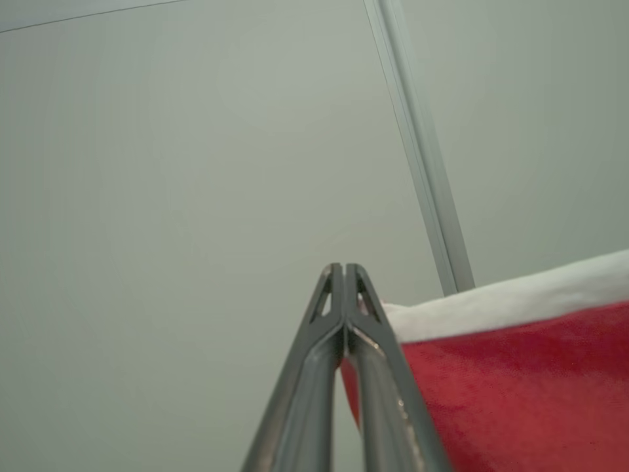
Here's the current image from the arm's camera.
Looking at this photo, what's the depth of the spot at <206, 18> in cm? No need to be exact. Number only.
54

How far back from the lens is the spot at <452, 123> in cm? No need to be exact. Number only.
56

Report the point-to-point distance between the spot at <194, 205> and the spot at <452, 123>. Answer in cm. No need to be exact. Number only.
47

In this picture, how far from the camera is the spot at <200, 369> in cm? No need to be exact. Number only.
52

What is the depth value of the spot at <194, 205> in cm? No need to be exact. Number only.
53

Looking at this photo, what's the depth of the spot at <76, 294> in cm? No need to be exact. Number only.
51

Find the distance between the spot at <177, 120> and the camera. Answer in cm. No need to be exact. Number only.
54

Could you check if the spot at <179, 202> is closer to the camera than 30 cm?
no

